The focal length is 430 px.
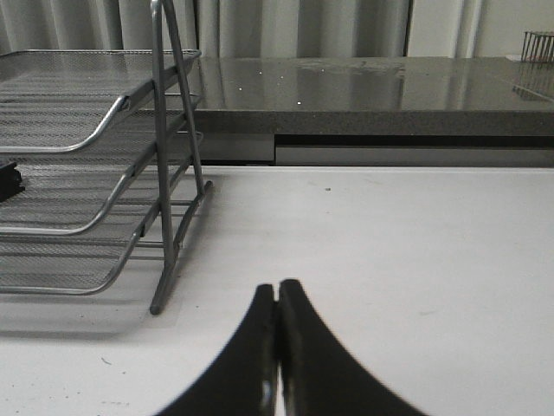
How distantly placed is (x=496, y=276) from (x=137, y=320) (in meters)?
0.352

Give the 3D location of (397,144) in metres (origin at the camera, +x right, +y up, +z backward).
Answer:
(0.199, 0.086, -0.688)

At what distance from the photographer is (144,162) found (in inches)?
14.81

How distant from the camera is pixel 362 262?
1.505 feet

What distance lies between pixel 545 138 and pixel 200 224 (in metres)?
0.550

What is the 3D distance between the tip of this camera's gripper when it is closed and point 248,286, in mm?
311

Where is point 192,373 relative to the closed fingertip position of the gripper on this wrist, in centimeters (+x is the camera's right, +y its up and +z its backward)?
(-6.6, -10.2, -21.2)

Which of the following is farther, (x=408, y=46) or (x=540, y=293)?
(x=408, y=46)

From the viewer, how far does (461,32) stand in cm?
114.3

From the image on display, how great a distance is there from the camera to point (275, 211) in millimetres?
560

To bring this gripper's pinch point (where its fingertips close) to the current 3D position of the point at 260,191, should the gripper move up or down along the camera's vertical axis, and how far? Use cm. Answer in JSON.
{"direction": "up", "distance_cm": 4.1}

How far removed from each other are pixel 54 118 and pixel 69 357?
0.205 meters

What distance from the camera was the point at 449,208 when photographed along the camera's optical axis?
1.861 ft

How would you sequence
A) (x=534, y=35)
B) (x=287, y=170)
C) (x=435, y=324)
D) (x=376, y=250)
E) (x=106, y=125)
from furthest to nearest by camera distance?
(x=534, y=35)
(x=287, y=170)
(x=376, y=250)
(x=435, y=324)
(x=106, y=125)

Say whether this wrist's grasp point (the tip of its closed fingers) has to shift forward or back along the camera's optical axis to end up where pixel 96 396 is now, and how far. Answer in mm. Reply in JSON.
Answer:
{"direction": "forward", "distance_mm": 194}

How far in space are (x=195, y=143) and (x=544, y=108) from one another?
20.93 inches

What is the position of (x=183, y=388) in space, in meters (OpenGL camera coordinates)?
(-0.067, -0.140, -0.316)

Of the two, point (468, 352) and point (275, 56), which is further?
point (275, 56)

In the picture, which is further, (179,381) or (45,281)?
(45,281)

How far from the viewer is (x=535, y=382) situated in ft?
1.044

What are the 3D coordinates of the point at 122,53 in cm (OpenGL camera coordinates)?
(-21.6, 20.6, -61.1)

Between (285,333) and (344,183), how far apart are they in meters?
0.563

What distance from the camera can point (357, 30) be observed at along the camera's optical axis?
3.856ft

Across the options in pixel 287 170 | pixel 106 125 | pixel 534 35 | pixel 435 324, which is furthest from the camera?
pixel 534 35

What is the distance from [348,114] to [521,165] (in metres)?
0.292

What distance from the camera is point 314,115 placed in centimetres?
65.5

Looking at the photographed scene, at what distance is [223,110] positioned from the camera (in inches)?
26.13
